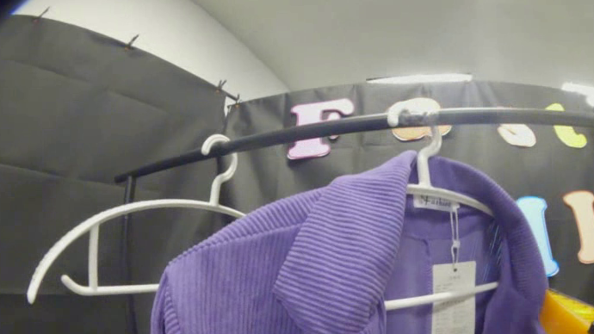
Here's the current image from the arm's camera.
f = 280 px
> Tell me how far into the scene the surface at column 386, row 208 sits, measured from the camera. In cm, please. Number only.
16.2
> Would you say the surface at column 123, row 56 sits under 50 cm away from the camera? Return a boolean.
false
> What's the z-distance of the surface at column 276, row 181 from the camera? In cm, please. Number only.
114.6
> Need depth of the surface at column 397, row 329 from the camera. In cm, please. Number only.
16.9
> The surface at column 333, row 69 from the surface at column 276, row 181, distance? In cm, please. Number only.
199.6
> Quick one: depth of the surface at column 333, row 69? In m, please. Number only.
2.664
